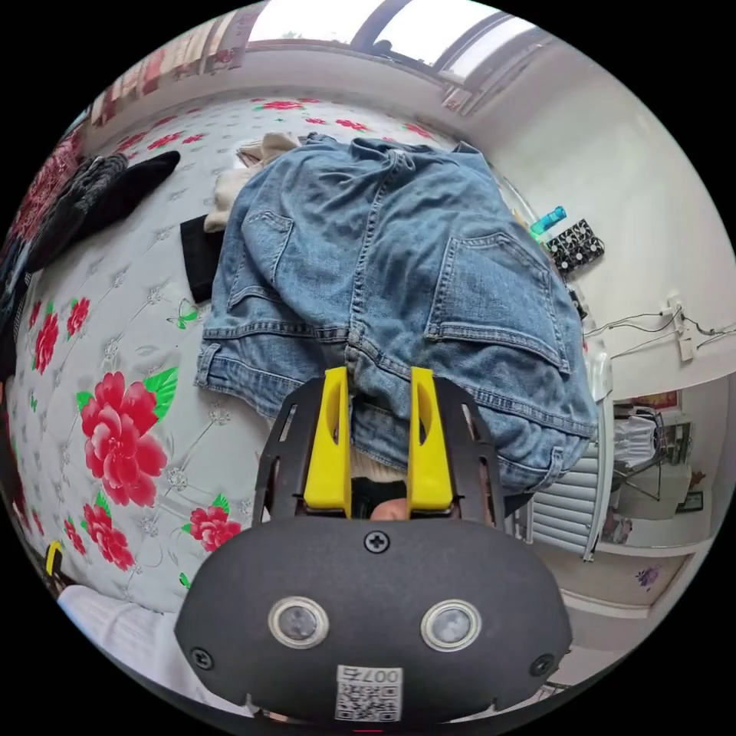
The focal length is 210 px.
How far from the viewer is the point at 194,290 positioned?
0.216 metres

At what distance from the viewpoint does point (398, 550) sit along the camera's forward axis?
0.042 m

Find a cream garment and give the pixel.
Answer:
(231, 184)

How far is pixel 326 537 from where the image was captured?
45mm

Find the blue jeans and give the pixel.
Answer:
(391, 269)

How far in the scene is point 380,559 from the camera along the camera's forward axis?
0.131ft

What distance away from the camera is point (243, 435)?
0.738 ft

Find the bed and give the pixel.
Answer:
[137, 306]
